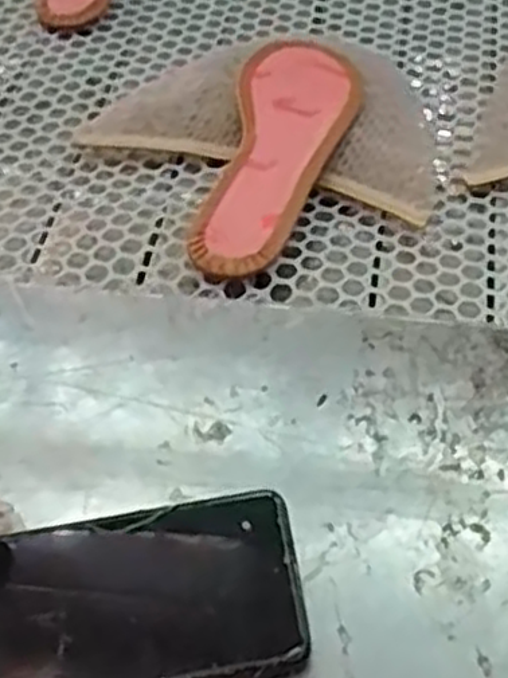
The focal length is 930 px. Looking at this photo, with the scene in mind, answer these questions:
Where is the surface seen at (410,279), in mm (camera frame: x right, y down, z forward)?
(86, -32, 506)

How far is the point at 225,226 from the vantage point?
52.1 centimetres

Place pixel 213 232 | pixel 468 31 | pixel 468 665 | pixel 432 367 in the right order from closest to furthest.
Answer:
pixel 468 665
pixel 432 367
pixel 213 232
pixel 468 31

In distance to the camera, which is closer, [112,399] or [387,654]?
[387,654]

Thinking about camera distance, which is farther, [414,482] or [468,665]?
[414,482]

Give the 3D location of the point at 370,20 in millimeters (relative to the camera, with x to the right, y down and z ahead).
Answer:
(85, -231, 671)

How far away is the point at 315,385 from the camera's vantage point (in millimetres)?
441

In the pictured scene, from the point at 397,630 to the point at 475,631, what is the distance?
0.031 m

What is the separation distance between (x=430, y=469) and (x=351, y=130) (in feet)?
0.820

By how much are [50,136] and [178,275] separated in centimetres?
16.2

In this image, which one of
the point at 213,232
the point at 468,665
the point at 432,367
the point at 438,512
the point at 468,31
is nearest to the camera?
the point at 468,665

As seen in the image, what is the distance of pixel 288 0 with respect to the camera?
685 mm

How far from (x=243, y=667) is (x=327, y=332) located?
0.169 metres

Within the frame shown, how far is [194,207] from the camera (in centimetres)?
55.4

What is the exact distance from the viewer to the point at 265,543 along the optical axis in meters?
0.378

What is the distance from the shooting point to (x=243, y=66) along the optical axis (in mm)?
635

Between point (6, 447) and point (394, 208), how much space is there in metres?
0.259

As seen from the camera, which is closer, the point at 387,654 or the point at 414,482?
the point at 387,654

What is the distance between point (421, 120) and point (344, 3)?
0.147 meters

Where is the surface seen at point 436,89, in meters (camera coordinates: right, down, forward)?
(0.121, -0.165, 0.608)

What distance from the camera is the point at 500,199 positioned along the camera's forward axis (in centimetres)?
54.7

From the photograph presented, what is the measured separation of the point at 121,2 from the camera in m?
0.693

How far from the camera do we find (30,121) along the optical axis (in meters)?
0.619
